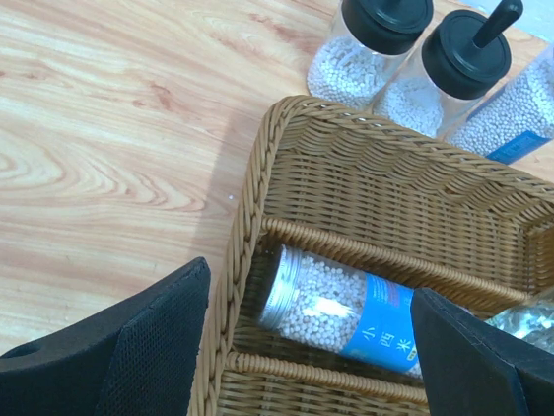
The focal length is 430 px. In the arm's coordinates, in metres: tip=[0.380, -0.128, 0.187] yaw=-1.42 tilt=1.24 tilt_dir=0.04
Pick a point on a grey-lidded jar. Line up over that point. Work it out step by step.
Grey-lidded jar: pixel (341, 311)
Spot straight below the gripper: (240, 343)
Gap right in the image ~ 0.053 m
Gap up in the image ~ 0.016 m
Image right, in the arm's axes = (cos(yaw), sin(yaw)) = (cos(-1.42), sin(-1.42)) = (0.150, -0.989)
Image up, in the arm's axes = (-sin(yaw), cos(yaw)) = (0.989, 0.150)
Move = gap right * image right + gap up * image up = 0.053 * (0.150, -0.989) + 0.016 * (0.989, 0.150) = (0.024, -0.050) m
New position = tip + move = (0.380, -0.128) + (0.024, -0.050) = (0.404, -0.178) m
Distance to move = sqrt(0.024**2 + (-0.050)**2) = 0.055 m
Already lined up (within 0.02 m)? 0.055 >= 0.02, so no
